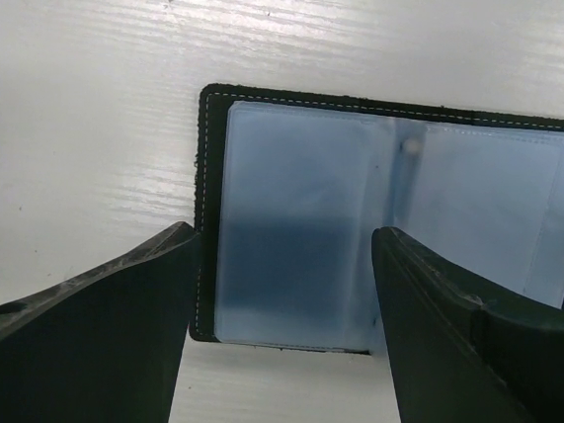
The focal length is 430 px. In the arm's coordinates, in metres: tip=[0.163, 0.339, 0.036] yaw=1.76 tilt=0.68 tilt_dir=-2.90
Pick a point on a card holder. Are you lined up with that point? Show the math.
Card holder: pixel (469, 196)
Where the gripper would land, going straight down: (287, 222)
Gap right in the picture: about 0.069 m
Gap up in the picture: about 0.011 m
Picture right, in the arm's axes = (cos(yaw), sin(yaw)) = (cos(1.76), sin(1.76)) = (-0.188, 0.982)
Picture up, in the arm's axes = (-sin(yaw), cos(yaw)) = (-0.982, -0.188)
Move = gap right * picture right + gap up * picture up = 0.069 * (-0.188, 0.982) + 0.011 * (-0.982, -0.188) = (-0.024, 0.066) m
Goal = tip + move = (0.163, 0.339) + (-0.024, 0.066) = (0.139, 0.405) m
Length of the move = sqrt((-0.024)^2 + 0.066^2) = 0.070 m
Lined up (within 0.02 m)? 0.070 >= 0.02, so no
